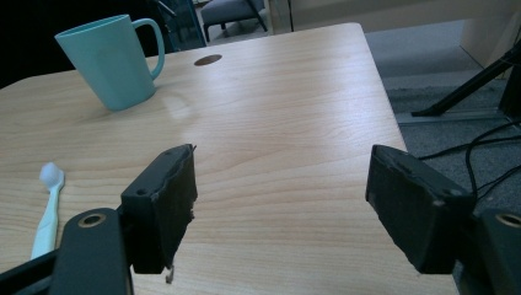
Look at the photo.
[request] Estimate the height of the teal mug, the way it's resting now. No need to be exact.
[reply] It's 0.10 m tall.
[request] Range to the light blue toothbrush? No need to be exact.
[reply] It's 0.24 m away.
